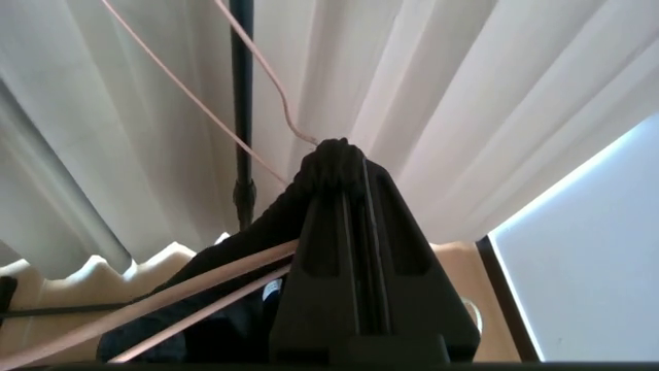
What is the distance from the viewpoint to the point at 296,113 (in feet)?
2.364

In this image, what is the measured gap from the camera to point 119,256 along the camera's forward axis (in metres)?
1.092

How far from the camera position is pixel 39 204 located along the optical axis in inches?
34.00

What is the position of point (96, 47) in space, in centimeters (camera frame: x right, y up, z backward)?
(-37.8, 23.1, -54.6)

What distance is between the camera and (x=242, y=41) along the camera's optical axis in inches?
12.15

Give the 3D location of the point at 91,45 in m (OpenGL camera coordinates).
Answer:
(-0.385, 0.233, -0.542)

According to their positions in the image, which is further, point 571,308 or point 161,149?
point 571,308

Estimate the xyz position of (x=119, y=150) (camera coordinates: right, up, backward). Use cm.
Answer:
(-46.5, 8.3, -75.1)

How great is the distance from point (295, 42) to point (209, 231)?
734 millimetres

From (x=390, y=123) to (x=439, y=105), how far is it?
0.361 ft

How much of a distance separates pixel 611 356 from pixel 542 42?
37.49 inches

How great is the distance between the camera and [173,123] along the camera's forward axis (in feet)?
2.300

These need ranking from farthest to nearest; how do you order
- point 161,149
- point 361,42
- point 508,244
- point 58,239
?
point 508,244
point 58,239
point 161,149
point 361,42

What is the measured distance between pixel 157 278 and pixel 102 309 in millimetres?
182

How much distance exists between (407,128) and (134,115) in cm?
58.6

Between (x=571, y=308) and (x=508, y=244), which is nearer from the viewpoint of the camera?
(x=571, y=308)

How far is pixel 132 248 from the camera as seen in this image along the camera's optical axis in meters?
1.089

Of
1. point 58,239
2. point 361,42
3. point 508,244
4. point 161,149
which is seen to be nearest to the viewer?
point 361,42

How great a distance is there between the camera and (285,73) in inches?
24.89

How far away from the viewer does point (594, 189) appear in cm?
100.2

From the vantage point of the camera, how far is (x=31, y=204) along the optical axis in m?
0.855

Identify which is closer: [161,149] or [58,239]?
[161,149]

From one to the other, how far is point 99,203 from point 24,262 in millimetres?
556
